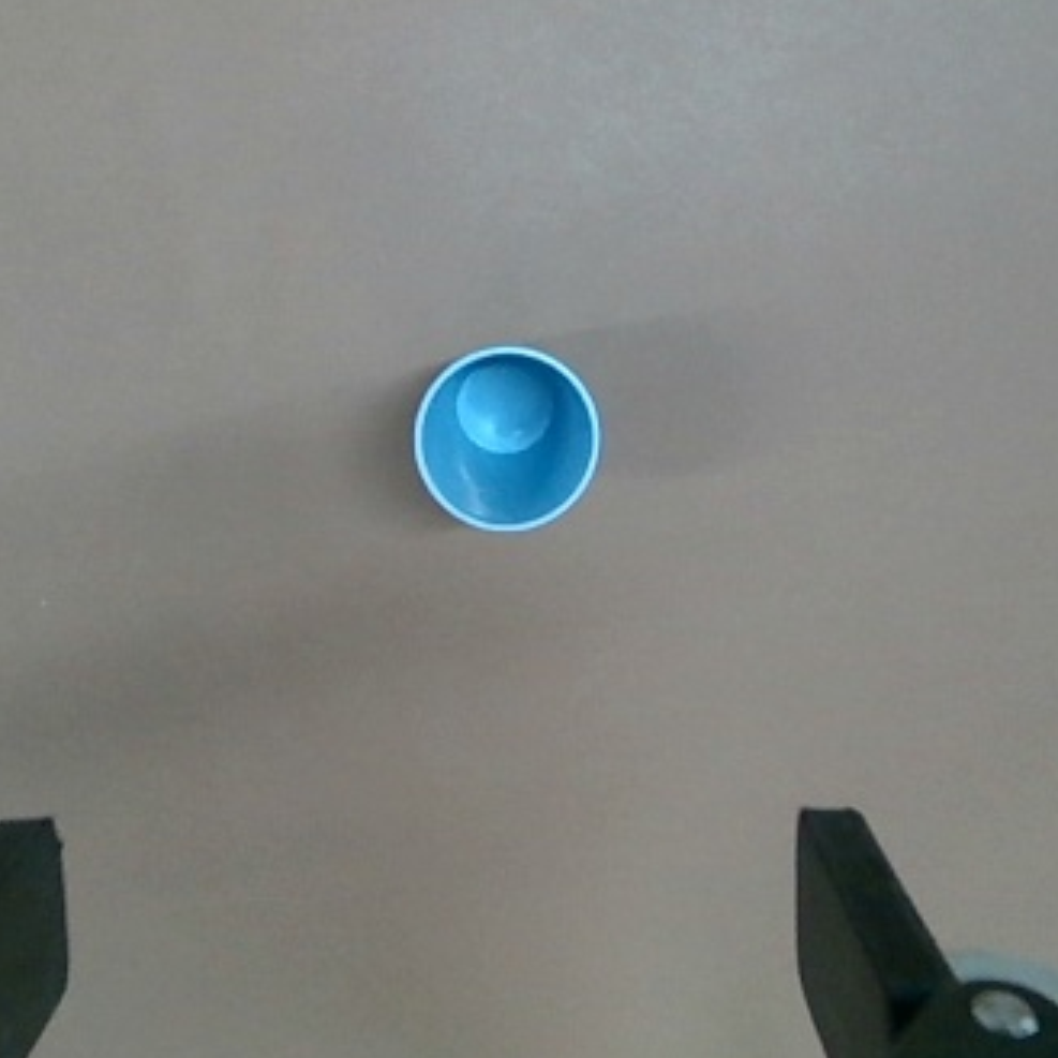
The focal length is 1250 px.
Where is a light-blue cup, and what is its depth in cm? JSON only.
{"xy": [509, 422], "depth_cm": 62.6}
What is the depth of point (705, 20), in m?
0.602
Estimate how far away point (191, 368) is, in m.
0.622
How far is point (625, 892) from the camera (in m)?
0.657
